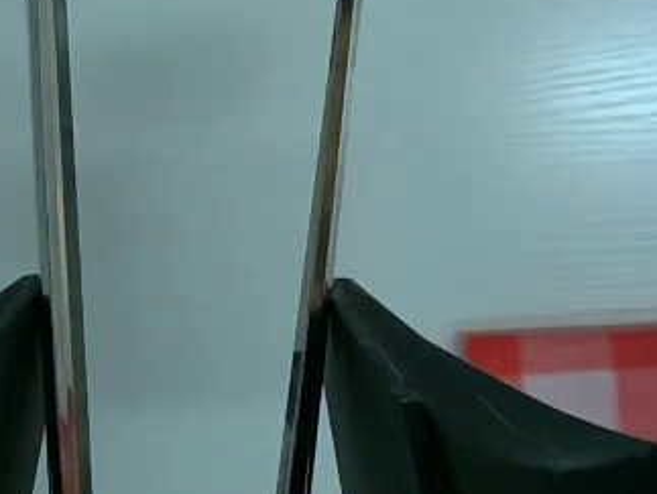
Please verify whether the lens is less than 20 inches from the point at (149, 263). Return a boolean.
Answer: True
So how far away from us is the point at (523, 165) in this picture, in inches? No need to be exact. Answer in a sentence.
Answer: Judging by eye, the point at (523, 165) is 10 inches from the camera.
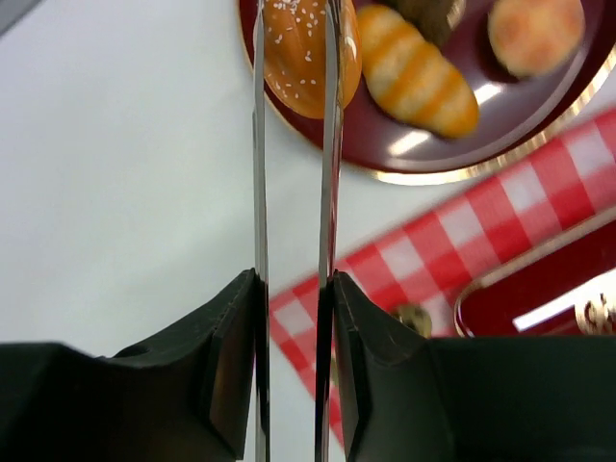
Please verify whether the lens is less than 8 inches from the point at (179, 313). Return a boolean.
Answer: False
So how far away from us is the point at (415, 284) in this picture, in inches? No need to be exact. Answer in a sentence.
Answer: Judging by eye, the point at (415, 284) is 13 inches from the camera.
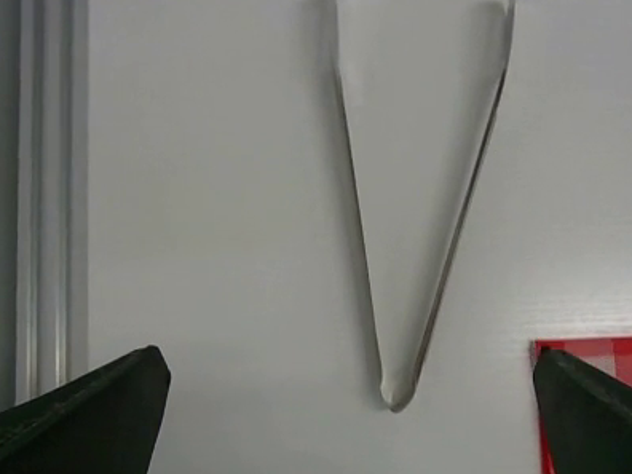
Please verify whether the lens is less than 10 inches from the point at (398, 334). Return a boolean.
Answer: False
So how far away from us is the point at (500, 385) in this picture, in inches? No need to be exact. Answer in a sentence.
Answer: Judging by eye, the point at (500, 385) is 14 inches from the camera.
